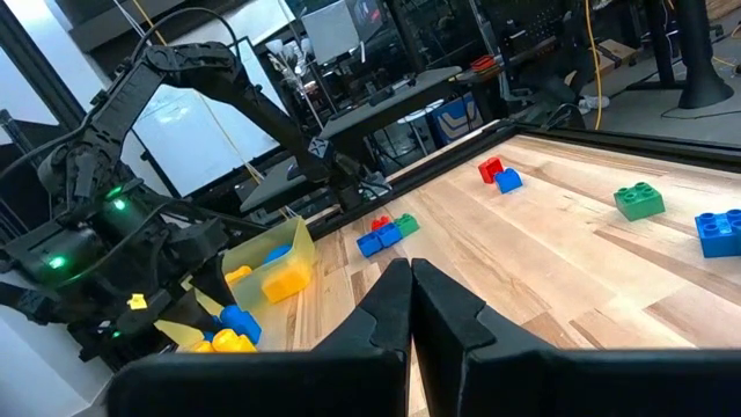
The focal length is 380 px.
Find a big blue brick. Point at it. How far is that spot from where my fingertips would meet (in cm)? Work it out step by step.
Where the fingertips would meet: at (414, 274), depth ≈ 10.9 cm
Big blue brick: at (237, 320), depth ≈ 49.2 cm
Forward = object depth - fingertip depth = 49.2 - 10.9 = 38.3 cm
Right of the fingertips ≈ -19.4 cm
Down from the fingertips ≈ 12.6 cm
Distance = sqrt(forward^2 + right^2 + down^2) = sqrt(38.3^2 + (-19.4)^2 + 12.6^2) = 44.7 cm
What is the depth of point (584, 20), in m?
2.375
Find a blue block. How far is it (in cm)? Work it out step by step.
Position in the image: (719, 226)
Edge pixels: (717, 214), (721, 256)
Span in the image = sqrt((721 - 717)^2 + (256 - 214)^2) = 42 px
Actual span ≈ 3.3 cm
Distance = focal length * actual span / span in the image = 380 * 3.3 / 42 = 29.9 cm
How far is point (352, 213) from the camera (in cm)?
76.8
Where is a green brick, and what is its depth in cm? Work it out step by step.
Position in the image: (639, 202)
Edge pixels: (634, 186), (643, 216)
Span in the image = sqrt((643 - 634)^2 + (216 - 186)^2) = 31 px
Actual span ≈ 3.1 cm
Distance = focal length * actual span / span in the image = 380 * 3.1 / 31 = 38.0 cm
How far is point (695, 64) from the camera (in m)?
2.468
